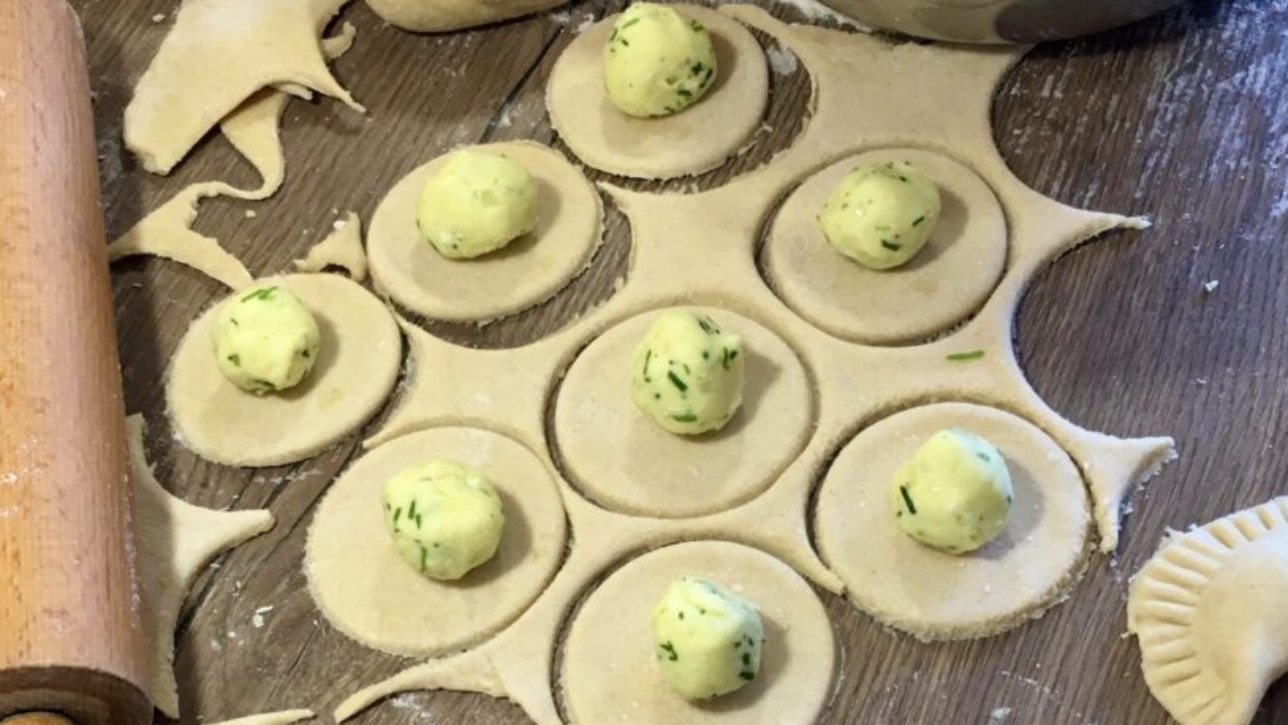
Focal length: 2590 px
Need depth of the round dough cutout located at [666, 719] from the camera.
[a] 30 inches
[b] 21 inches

[a]

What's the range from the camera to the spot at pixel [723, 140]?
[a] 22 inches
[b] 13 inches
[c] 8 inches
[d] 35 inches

[d]

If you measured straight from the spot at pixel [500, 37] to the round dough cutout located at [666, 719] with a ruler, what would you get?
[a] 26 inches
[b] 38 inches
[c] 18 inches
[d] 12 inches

[d]

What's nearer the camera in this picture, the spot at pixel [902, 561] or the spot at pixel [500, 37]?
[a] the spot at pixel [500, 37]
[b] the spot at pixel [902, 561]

[b]

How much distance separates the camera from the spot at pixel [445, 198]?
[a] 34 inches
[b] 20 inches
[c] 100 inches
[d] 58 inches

[a]

